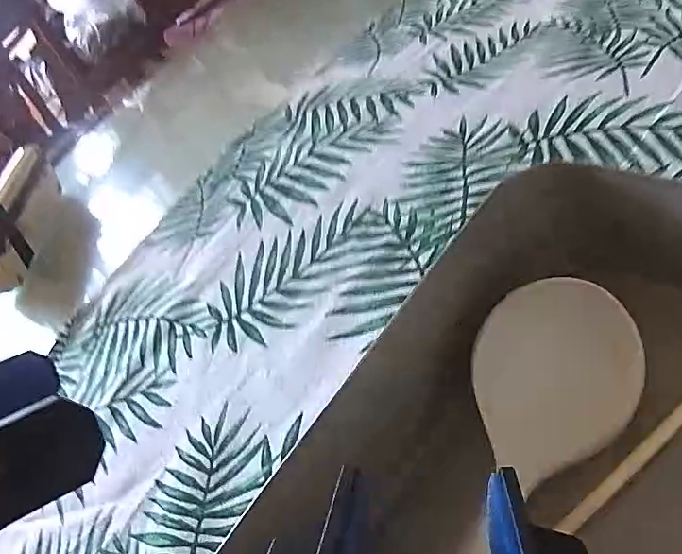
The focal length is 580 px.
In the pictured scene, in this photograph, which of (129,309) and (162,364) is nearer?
(162,364)

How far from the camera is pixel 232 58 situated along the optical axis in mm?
629

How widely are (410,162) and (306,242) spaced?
2.85 inches

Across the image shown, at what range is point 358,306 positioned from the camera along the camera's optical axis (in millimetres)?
262

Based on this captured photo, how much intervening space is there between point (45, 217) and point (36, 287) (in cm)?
12.1

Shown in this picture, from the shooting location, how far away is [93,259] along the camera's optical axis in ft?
1.45

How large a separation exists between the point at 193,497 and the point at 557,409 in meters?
0.16

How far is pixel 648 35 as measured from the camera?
31.4 cm

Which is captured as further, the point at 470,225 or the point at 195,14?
the point at 195,14

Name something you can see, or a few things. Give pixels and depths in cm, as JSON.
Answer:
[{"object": "white rice paddle", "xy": [558, 367], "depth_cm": 16.9}, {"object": "small box", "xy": [1, 233], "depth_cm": 48.0}, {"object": "single chopstick", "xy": [675, 418], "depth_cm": 15.8}]

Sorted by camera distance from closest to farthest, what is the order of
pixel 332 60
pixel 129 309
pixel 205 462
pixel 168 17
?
pixel 205 462, pixel 129 309, pixel 332 60, pixel 168 17

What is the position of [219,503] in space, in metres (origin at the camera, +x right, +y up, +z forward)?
(-0.053, -0.092, 0.226)

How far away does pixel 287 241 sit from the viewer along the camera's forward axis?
323 mm

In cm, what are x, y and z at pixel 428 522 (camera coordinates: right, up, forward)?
(2.8, -8.1, 17.9)

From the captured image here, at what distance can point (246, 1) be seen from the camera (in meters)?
0.83

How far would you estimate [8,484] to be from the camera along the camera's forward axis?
0.296 feet

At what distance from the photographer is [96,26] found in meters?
1.57

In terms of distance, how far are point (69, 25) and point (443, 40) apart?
5.374ft
